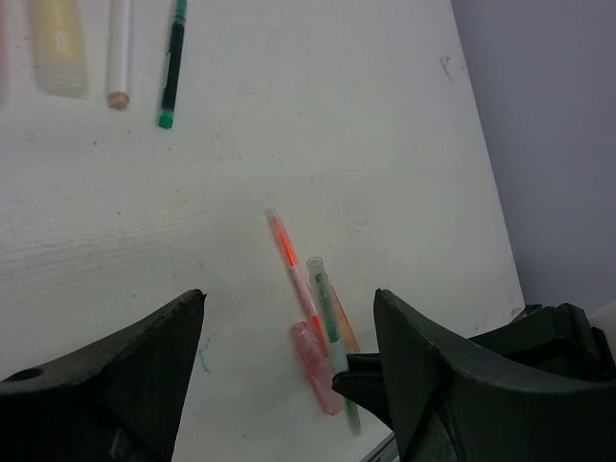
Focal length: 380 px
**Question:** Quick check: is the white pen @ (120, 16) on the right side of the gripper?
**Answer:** Nope

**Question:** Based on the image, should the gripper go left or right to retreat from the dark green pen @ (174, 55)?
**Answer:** Right

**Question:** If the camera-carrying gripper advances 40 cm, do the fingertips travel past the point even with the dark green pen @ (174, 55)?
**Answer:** Yep

